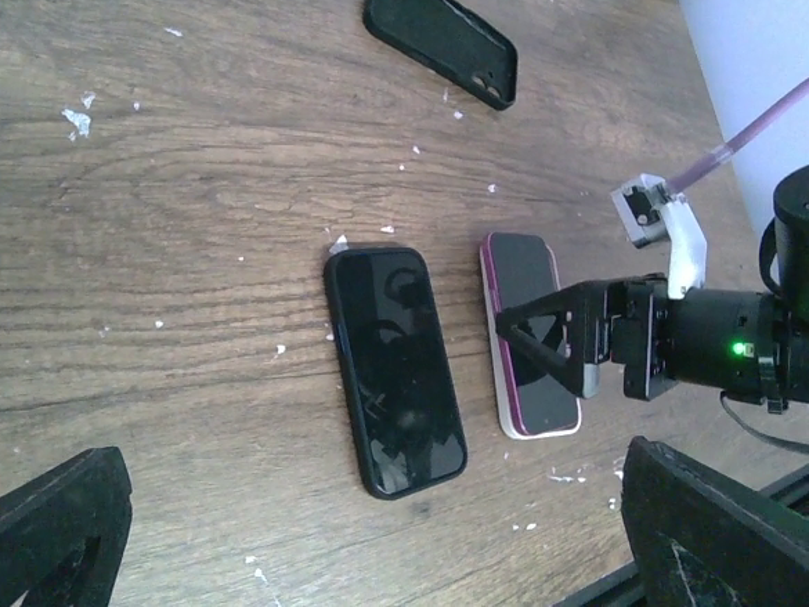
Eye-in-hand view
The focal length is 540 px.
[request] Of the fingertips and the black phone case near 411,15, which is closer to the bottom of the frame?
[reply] The fingertips
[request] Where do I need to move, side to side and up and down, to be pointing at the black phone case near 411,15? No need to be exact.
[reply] 3 centimeters to the right, 8 centimeters up
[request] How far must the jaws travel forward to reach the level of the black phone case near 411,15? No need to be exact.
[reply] About 42 centimeters
